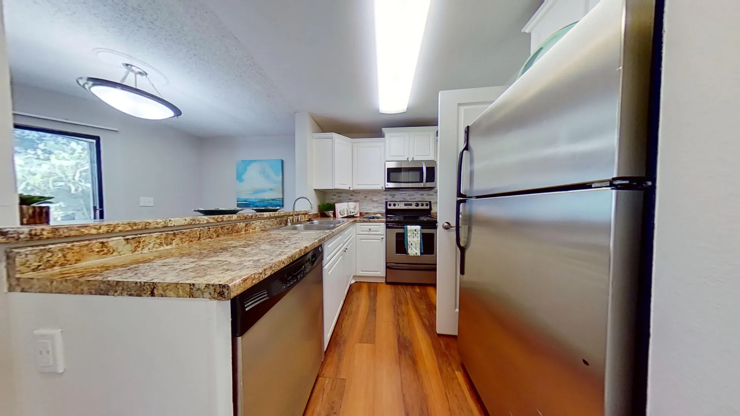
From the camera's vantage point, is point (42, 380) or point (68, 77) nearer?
point (42, 380)

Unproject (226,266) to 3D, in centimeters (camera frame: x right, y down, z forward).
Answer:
(-45, 18, 65)

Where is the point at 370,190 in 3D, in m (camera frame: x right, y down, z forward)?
(0.00, -0.30, 3.45)

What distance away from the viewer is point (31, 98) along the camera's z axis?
2.44 meters

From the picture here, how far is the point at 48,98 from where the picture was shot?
8.25ft

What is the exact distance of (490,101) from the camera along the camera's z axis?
1.49 m

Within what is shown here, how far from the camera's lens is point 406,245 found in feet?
8.81

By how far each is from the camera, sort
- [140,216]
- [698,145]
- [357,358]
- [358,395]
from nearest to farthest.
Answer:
[698,145]
[358,395]
[357,358]
[140,216]

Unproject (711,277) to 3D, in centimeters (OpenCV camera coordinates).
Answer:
(57, 12, 34)

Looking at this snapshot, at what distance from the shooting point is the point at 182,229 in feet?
3.37

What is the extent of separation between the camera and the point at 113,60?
1.95m

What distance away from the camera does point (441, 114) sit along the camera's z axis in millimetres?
1601

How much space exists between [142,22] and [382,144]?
8.45 ft

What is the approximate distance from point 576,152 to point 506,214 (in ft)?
1.18

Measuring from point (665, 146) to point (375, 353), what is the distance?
1680 mm

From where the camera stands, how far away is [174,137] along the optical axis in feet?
12.3

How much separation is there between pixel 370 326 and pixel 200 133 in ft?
15.0

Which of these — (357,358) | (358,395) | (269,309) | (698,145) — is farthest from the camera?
(357,358)

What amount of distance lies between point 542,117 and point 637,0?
0.90 feet

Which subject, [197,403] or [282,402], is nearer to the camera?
[197,403]

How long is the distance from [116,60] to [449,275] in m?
3.57

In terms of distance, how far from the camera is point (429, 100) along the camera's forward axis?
2.53 m

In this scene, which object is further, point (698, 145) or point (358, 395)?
point (358, 395)
